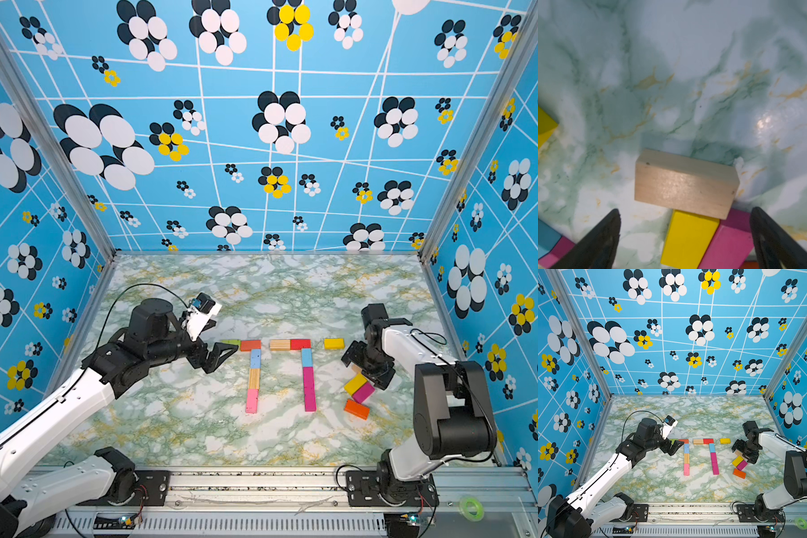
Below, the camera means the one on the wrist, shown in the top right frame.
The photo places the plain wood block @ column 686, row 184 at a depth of 8.8 centimeters.
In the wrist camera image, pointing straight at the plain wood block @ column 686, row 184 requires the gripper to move up.
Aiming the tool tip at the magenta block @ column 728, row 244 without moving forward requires 3.2 centimeters right and 2.3 centimeters down.
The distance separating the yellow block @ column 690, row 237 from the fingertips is 2.2 centimeters.
